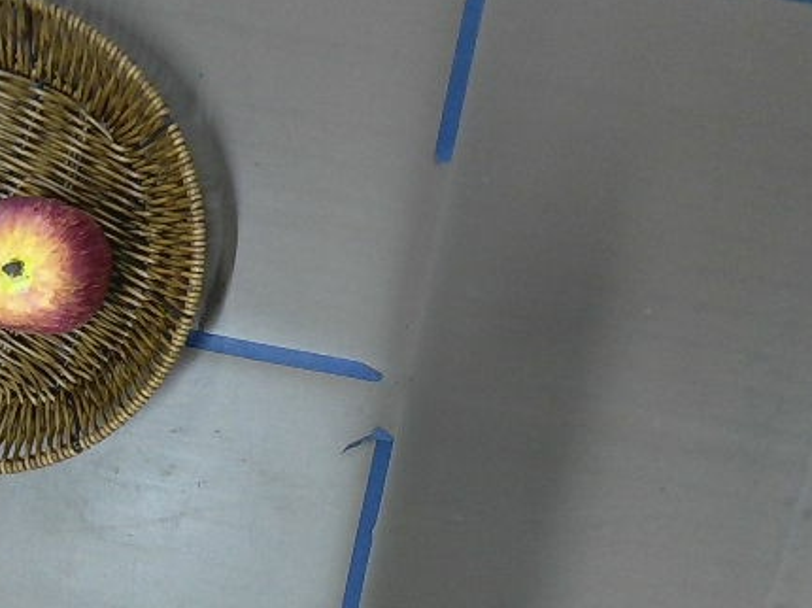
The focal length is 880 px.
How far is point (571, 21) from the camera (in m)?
0.46
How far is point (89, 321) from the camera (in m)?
0.49
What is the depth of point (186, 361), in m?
0.50
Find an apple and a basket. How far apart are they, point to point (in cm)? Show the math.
Apple: pixel (40, 265), depth ≈ 42.0 cm
Basket: pixel (170, 350), depth ≈ 45.6 cm
Offset in the image plane ≈ 6.8 cm
Depth offset = 45.6 - 42.0 = 3.6 cm
Total distance = √(offset in the image plane² + depth offset²) = √(6.8² + 3.6²) = 7.7 cm
